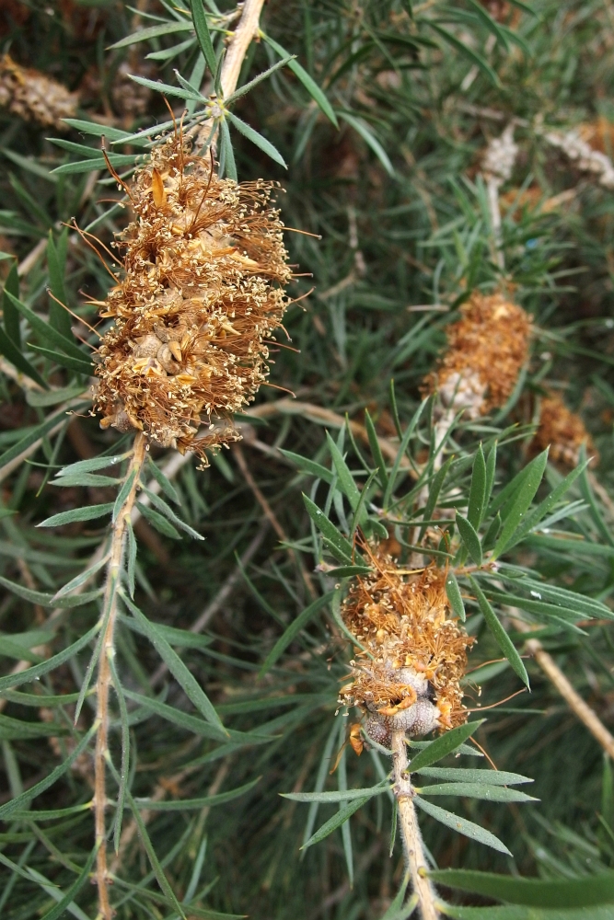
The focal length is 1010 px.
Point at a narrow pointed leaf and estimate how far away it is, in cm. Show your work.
Pixel: (500, 633)
Edge pixels: (469, 576), (527, 685)
Apparent span = sqrt((527 - 469)^2 + (685 - 576)^2) = 123 px
True span: about 3.0 cm
Distance from the camera = focal length * true span / apparent span = 1010 * 3.0 / 123 = 24.6 cm
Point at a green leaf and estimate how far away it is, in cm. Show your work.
Pixel: (175, 664)
Edge pixels: (120, 591), (225, 732)
Apparent span = sqrt((225 - 120)^2 + (732 - 591)^2) = 176 px
True span: about 4.3 cm
Distance from the camera = focal length * true span / apparent span = 1010 * 4.3 / 176 = 24.7 cm
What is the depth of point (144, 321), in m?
0.24
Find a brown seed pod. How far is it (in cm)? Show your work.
Pixel: (191, 301)
Edge pixels: (169, 444), (211, 166)
Apparent span = sqrt((211 - 169)^2 + (444 - 166)^2) = 281 px
True span: about 6.8 cm
Distance from the camera = focal length * true span / apparent span = 1010 * 6.8 / 281 = 24.4 cm
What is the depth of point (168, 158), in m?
0.25
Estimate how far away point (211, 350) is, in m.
0.25
